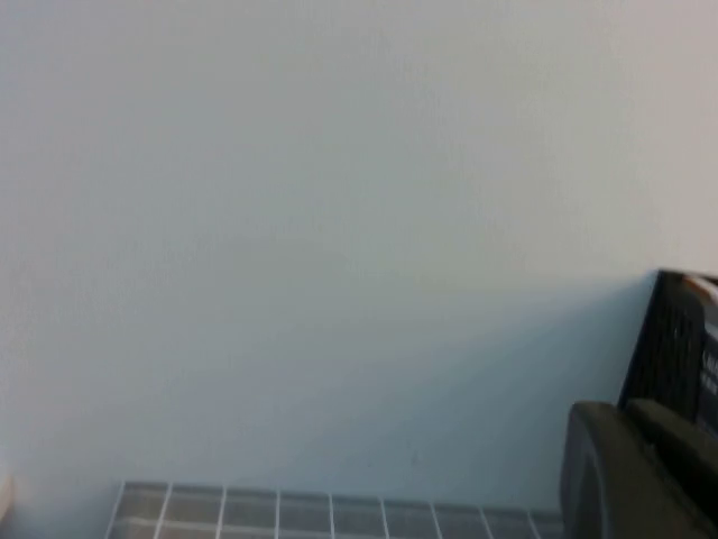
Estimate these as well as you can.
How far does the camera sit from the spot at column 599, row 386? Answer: 642 mm
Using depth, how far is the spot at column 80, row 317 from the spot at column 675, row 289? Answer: 490 mm
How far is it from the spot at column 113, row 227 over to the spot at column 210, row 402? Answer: 173 mm
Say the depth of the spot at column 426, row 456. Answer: 645 mm
